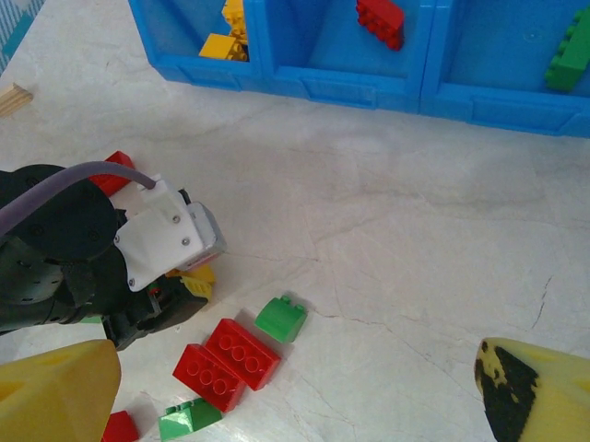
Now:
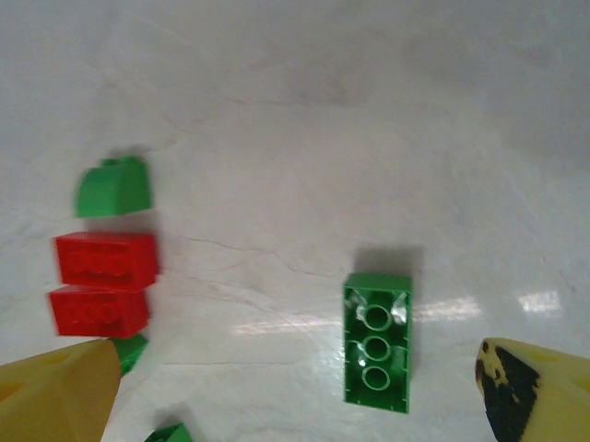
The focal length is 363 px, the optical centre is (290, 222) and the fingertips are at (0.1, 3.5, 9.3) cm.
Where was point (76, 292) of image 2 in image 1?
[208, 357]
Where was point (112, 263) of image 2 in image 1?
[251, 361]
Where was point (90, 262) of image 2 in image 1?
[235, 349]
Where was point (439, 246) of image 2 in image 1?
out of view
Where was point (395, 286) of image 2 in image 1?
out of view
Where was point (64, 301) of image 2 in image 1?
[194, 357]
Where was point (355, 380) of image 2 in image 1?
out of view
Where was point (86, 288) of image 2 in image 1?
[217, 361]
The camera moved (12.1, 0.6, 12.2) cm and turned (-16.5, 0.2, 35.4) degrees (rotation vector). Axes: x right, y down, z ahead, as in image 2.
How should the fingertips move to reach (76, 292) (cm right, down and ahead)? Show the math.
Match in image 1: (208, 357)
Lens distortion: small
With the camera's turn undone = (208, 357) rotated by (16.5, -0.2, -35.4) degrees = (269, 273)
Parallax in x = 269 - 76 = 193 px
Pixels from centre = 269 - 290 = -21 px
Depth = (focal length * move right - pixels from centre * move ahead) / parallax = (363 * 12.1 - (-21) * 12.2) / 193 = (4392.3 - (-256.2)) / 193 = 4648.5 / 193 = 24.1 cm
Right of the camera = (x - centre x) * depth / focal length = (76 - 290) * 24.1 / 363 = -14.2 cm
Down from the camera = (y - centre y) * depth / focal length = (292 - 222) * 24.1 / 363 = 4.6 cm
Offset = (right, down, depth) - fingertips = (-14.2, 4.6, 24.1) - (0.1, 3.5, 9.3) = (-14.3, 1.1, 14.8) cm
If I closed now, would that point be between the fingertips? no
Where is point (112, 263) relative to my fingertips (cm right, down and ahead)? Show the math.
Match in image 1: (251, 361)
Lens distortion: small
With the camera's turn undone = (251, 361) rotated by (16.5, -0.2, -35.4) degrees = (304, 254)
Parallax in x = 304 - 112 = 192 px
Pixels from centre = 304 - 290 = 14 px
Depth = (focal length * move right - pixels from centre * move ahead) / parallax = (363 * 12.1 - 14 * 12.2) / 192 = (4392.3 - 170.8) / 192 = 4221.5 / 192 = 22.0 cm
Right of the camera = (x - centre x) * depth / focal length = (112 - 290) * 22.0 / 363 = -10.8 cm
Down from the camera = (y - centre y) * depth / focal length = (263 - 222) * 22.0 / 363 = 2.5 cm
Offset = (right, down, depth) - fingertips = (-10.8, 2.5, 22.0) - (0.1, 3.5, 9.3) = (-10.9, -1.0, 12.7) cm
If I closed now, would that point be between the fingertips? no
